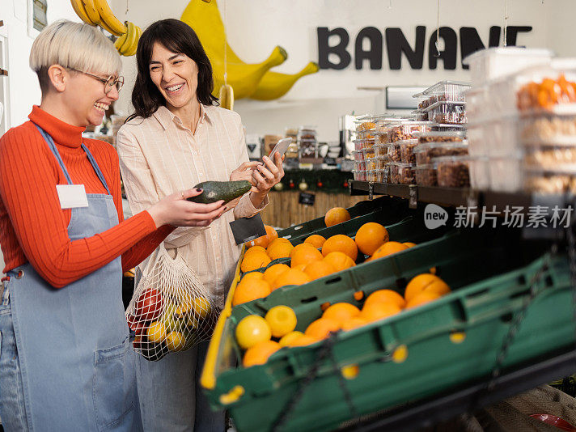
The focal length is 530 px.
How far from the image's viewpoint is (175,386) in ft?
6.77

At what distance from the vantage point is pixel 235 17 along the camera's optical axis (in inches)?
283

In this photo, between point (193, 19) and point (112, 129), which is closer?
point (112, 129)

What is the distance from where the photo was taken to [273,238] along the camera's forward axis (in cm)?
236

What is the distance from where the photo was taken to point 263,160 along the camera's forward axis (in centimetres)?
196

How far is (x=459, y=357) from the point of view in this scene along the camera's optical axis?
2.98 ft

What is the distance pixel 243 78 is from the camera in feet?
22.0

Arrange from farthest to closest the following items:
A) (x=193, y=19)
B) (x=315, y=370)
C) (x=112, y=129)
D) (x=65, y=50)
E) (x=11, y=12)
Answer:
(x=193, y=19)
(x=112, y=129)
(x=11, y=12)
(x=65, y=50)
(x=315, y=370)

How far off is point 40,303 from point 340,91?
21.0 ft

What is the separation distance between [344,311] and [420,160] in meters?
0.60

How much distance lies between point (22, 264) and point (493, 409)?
1.40m

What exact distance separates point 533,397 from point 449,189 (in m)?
1.08

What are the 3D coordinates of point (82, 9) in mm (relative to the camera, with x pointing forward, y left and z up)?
(3971, 1538, 1544)

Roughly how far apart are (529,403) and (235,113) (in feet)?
5.15

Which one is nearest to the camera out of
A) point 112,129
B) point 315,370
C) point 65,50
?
point 315,370

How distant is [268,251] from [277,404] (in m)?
1.17

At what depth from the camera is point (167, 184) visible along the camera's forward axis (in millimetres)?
2011

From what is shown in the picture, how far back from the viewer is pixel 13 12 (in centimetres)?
431

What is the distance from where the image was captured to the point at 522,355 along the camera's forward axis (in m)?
0.93

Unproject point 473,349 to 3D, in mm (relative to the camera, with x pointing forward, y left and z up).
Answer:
(905, -313, -224)

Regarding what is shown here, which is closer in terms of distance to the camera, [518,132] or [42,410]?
[518,132]

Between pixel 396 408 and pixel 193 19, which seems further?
pixel 193 19

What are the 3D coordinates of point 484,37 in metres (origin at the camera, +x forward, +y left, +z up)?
(7.32, -2.68, 2.43)
